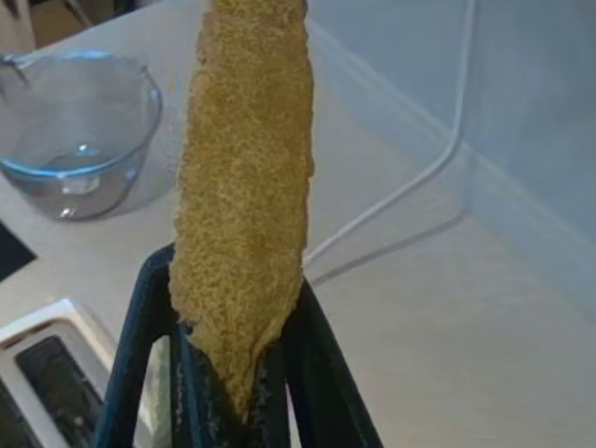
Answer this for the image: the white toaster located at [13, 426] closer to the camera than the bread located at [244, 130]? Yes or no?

No

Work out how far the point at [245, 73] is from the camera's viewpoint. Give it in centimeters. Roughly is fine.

About 12 cm

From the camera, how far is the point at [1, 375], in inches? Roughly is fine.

About 18 in

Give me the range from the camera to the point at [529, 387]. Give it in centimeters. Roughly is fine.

About 67 cm

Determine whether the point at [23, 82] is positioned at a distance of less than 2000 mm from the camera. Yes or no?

Yes

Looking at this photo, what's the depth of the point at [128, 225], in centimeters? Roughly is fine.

About 76 cm

